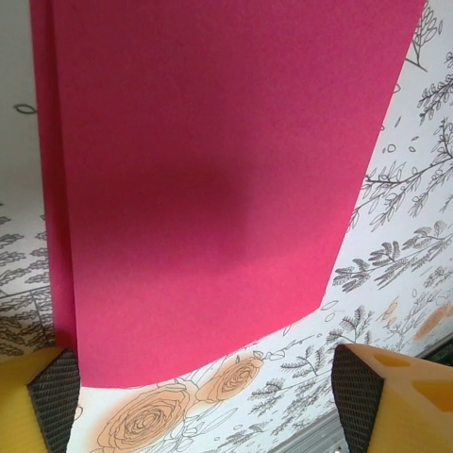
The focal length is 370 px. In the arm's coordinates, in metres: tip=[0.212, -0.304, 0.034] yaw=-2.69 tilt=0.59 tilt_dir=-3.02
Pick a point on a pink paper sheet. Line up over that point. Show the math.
Pink paper sheet: pixel (220, 120)
Spot straight below the gripper: (171, 317)
Offset right in the picture ≈ 0.016 m
Offset up in the picture ≈ 0.054 m
Picture right, in the arm's axes = (cos(yaw), sin(yaw)) = (cos(-2.69), sin(-2.69)) = (-0.900, -0.436)
Picture up, in the arm's axes = (-sin(yaw), cos(yaw)) = (0.436, -0.900)
Move = offset right * picture right + offset up * picture up = 0.016 * (-0.900, -0.436) + 0.054 * (0.436, -0.900) = (0.009, -0.056) m
Target = tip + move = (0.212, -0.304) + (0.009, -0.056) = (0.221, -0.360) m
Length of the move = sqrt(0.009^2 + (-0.056)^2) = 0.057 m
Lined up before moving (within 0.02 m)? 0.057 >= 0.02, so no
